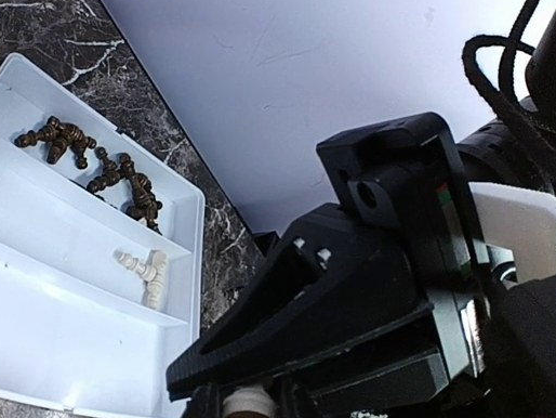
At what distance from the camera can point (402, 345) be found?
0.098 metres

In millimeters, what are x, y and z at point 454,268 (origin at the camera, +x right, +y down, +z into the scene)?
(50, 17, 97)

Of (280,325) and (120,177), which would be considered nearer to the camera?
(280,325)

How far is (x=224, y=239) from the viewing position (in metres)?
0.526

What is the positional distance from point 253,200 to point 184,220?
23.8cm

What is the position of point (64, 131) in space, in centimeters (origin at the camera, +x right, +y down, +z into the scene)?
(-20.4, -7.4, 31.0)

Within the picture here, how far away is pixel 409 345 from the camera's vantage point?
97 millimetres

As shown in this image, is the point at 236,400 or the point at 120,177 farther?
the point at 120,177

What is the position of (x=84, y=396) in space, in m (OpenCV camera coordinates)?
(-0.156, 0.157, 0.251)

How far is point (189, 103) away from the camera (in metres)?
0.578

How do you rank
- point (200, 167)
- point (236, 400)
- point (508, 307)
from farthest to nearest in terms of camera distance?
point (200, 167) → point (236, 400) → point (508, 307)

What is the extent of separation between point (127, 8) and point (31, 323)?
49.8 centimetres

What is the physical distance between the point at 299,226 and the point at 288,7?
447 mm

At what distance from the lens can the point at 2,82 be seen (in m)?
0.264

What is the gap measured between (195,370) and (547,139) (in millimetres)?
145

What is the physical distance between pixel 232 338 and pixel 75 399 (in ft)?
0.720

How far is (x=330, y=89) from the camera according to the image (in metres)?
0.531

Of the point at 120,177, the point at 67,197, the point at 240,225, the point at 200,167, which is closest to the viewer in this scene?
the point at 67,197

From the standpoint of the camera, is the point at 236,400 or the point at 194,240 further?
the point at 194,240

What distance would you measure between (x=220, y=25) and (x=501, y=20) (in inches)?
16.51

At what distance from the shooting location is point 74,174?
32.0cm

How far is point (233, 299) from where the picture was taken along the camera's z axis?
0.492 meters

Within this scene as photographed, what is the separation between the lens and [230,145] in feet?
1.986
